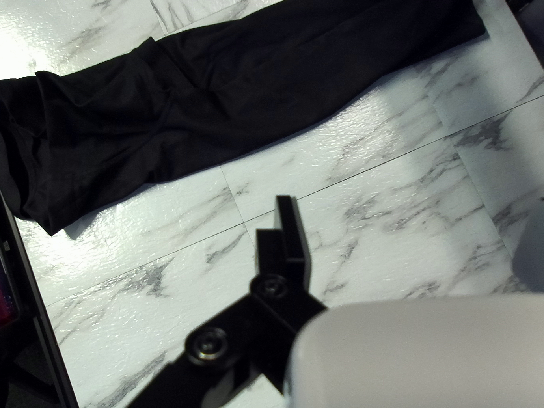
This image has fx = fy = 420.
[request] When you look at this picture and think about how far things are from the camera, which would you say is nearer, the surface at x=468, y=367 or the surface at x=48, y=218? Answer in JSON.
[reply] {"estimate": "surface at x=468, y=367"}
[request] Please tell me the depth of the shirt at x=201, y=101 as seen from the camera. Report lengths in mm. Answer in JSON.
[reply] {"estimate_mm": 566}
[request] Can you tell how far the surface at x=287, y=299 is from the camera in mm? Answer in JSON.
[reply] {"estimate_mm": 102}
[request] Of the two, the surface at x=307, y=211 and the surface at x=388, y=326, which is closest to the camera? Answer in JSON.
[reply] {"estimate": "surface at x=388, y=326"}
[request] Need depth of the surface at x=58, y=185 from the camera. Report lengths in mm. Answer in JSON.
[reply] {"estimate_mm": 541}
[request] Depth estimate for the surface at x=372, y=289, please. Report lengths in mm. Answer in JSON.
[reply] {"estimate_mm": 569}
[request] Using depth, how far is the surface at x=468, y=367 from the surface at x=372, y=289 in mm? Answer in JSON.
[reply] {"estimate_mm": 517}
